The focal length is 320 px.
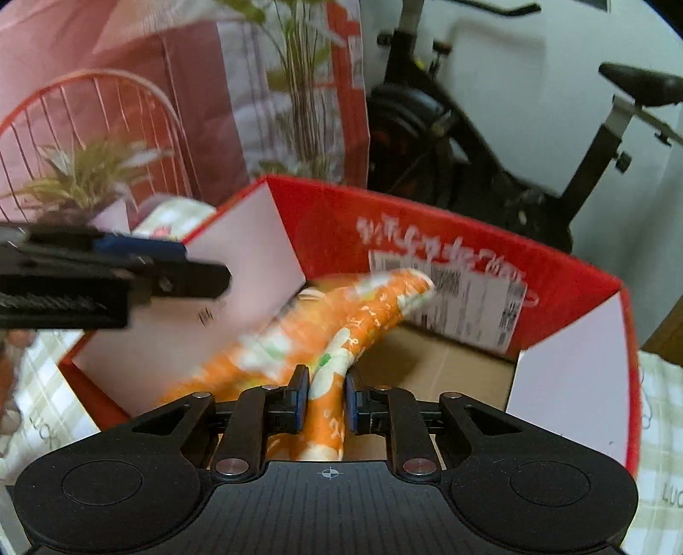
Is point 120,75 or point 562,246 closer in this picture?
point 120,75

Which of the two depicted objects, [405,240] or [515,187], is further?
[515,187]

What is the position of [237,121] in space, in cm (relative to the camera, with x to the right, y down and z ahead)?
(-17.7, -34.9, 54.4)

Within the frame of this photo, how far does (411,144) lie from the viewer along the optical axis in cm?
82.6

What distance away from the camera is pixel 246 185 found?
0.647 metres

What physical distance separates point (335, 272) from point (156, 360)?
6.83 inches

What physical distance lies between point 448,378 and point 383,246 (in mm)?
123

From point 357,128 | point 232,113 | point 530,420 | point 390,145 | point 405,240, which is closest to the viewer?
point 530,420

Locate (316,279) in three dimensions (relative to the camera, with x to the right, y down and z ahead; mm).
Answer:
(-11, -19, 319)

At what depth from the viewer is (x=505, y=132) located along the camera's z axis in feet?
2.731

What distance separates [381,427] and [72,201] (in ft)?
1.812

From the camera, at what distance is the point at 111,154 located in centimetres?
39.4

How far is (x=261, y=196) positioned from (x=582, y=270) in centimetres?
25.8

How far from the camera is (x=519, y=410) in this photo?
0.191 meters

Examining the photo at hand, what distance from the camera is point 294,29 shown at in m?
0.488

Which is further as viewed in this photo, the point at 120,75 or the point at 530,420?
the point at 120,75

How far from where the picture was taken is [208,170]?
1.839ft

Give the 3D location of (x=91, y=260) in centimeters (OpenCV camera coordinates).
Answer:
(-8.3, -1.3, 8.9)

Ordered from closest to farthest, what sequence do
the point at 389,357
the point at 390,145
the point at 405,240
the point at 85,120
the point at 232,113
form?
the point at 405,240 < the point at 389,357 < the point at 85,120 < the point at 232,113 < the point at 390,145

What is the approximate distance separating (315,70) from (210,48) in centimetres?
26.5

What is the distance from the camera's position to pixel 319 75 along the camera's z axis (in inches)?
23.75

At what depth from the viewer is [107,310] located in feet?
0.283

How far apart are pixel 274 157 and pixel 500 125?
0.757 meters
